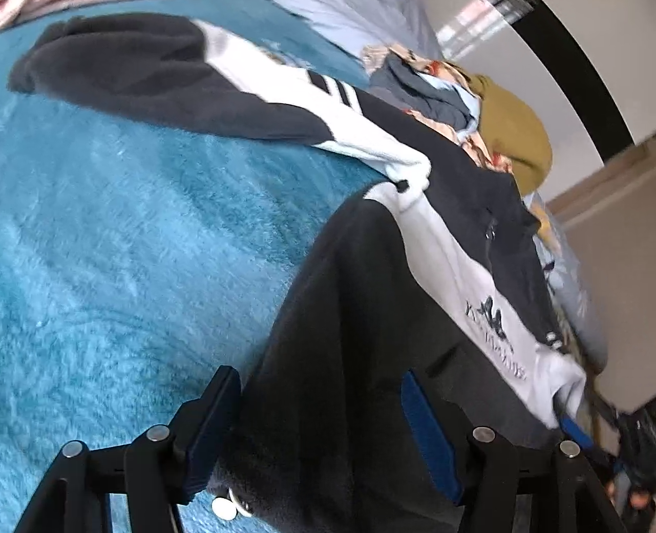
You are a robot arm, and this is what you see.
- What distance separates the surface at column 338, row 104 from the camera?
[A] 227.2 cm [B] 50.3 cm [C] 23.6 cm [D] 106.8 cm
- C
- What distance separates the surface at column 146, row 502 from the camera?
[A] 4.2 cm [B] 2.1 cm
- A
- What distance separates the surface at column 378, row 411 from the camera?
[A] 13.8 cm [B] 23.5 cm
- A
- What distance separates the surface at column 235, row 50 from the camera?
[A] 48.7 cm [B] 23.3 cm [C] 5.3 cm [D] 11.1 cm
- B
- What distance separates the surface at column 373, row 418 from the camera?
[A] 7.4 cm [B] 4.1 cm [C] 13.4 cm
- C
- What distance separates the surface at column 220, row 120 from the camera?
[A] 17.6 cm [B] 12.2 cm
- A
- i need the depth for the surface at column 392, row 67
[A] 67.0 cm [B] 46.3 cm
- B
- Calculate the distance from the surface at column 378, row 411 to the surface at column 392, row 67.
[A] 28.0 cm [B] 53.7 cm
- B
